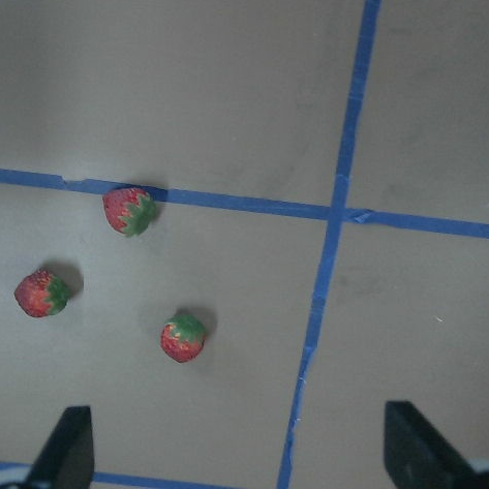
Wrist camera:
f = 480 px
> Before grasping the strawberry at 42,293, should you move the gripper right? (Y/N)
N
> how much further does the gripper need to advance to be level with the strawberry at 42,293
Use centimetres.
around 16 centimetres
